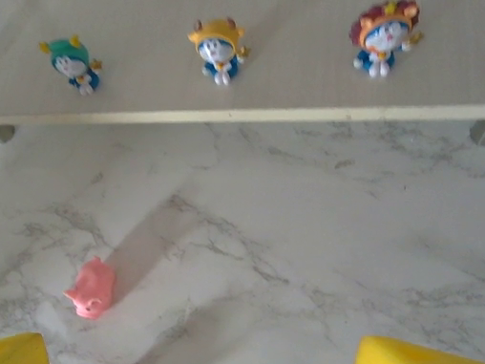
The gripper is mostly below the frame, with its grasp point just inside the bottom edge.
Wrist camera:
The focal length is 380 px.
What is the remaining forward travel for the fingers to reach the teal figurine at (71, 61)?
9.4 inches

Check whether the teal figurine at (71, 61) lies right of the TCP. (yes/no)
No

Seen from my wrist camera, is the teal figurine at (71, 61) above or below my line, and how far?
2.2 inches up

